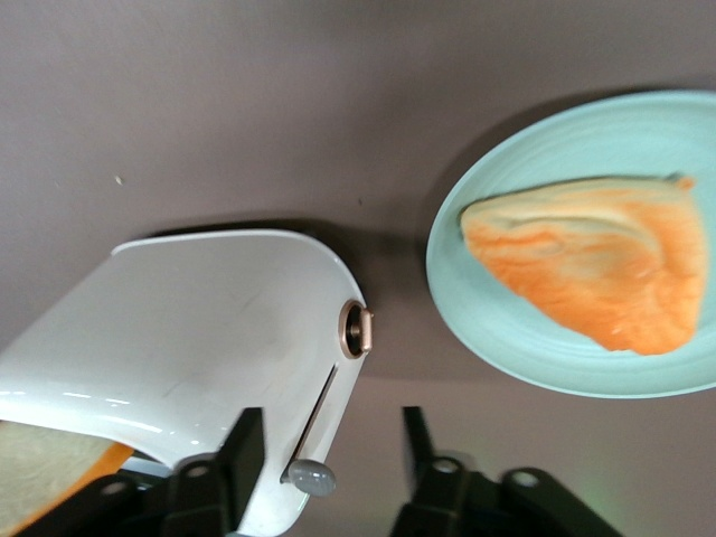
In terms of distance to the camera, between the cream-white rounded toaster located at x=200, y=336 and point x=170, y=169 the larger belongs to point x=170, y=169.
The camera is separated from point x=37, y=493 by 8.2 inches.
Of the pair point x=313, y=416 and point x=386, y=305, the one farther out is point x=386, y=305.
